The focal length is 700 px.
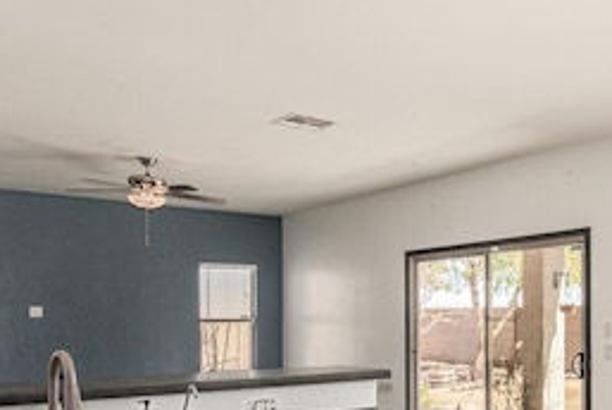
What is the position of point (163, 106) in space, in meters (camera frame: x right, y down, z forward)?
(-0.83, -0.58, 4.96)

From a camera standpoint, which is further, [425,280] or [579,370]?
[425,280]

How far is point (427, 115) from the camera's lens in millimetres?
4737

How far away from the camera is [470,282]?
6281 millimetres

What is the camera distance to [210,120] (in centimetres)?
524

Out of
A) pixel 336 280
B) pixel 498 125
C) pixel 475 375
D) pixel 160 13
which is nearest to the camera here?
pixel 160 13

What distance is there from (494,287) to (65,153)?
367 cm

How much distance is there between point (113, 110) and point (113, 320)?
4098 millimetres

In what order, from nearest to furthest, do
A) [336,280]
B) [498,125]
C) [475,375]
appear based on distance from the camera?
[498,125]
[475,375]
[336,280]

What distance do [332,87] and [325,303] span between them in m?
4.58

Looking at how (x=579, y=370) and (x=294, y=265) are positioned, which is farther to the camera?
(x=294, y=265)

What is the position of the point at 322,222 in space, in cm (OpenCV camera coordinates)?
(24, 24, 873)

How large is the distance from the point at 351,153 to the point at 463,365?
7.21ft

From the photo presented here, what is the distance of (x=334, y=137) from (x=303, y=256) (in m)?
3.82

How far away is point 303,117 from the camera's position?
16.5ft

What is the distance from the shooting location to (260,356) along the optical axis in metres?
9.29

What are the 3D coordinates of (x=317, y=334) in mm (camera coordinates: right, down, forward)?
(159, 1579, 8613)

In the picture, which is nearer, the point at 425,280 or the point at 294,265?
the point at 425,280

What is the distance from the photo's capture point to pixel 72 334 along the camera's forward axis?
332 inches

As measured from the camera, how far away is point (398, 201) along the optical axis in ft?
24.2

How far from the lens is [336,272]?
8327mm

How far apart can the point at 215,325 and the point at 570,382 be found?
17.0ft

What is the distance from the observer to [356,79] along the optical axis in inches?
164
